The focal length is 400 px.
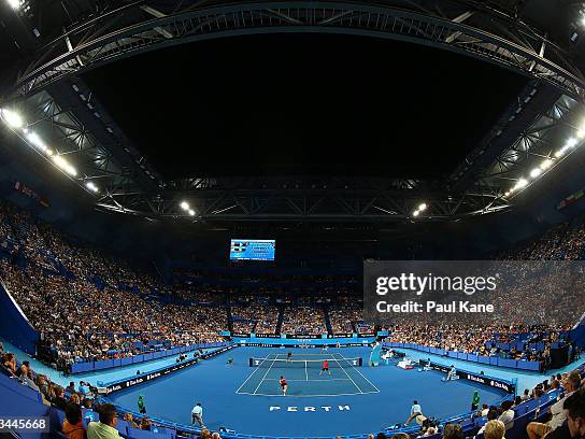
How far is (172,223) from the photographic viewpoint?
53017mm

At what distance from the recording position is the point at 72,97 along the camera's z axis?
21.5 m

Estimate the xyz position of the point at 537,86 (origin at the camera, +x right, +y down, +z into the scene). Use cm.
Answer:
(1178, -638, 1911)

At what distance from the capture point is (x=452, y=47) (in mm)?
15211

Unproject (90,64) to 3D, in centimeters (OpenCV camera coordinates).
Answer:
(-813, -627, 1658)

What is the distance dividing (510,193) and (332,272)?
118 feet

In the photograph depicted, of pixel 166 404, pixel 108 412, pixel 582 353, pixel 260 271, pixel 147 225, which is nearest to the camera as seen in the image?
pixel 108 412

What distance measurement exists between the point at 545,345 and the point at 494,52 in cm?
1890

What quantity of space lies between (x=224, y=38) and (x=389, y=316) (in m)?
47.2

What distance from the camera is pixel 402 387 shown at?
75.2 ft

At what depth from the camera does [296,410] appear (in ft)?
60.1

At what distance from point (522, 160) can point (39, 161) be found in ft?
115

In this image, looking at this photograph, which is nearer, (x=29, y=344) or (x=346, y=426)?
(x=346, y=426)

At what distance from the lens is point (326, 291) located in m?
64.2

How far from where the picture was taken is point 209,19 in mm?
14912

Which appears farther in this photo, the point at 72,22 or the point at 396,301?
the point at 396,301

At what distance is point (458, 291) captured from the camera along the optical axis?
44899 millimetres

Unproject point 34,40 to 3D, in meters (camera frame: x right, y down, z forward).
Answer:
(-9.57, -6.66, 15.34)

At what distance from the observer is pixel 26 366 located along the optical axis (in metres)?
9.76

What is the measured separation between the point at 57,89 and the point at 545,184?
34.6m

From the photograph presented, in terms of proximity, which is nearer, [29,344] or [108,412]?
[108,412]

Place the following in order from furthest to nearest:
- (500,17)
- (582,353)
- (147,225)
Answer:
(147,225) > (582,353) > (500,17)

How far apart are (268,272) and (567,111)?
48.8 m
